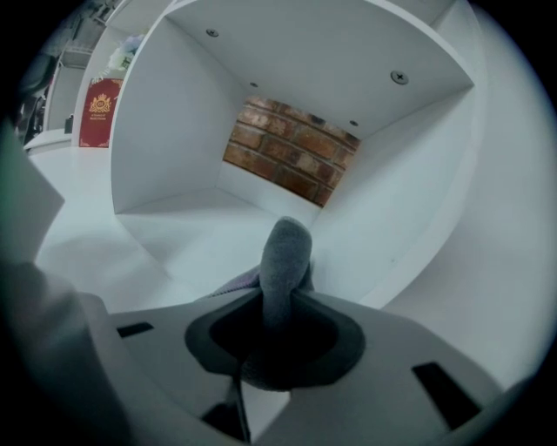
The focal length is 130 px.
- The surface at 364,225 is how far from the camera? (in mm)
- roughly 99 millimeters
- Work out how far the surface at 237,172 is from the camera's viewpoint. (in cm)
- roughly 28.2 centimeters
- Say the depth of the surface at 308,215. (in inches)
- roughly 11.3 inches
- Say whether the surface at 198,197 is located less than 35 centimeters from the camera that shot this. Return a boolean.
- true
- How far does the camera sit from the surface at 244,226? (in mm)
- roughly 223 millimeters
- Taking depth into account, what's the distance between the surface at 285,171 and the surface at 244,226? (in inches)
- roughly 8.0 inches
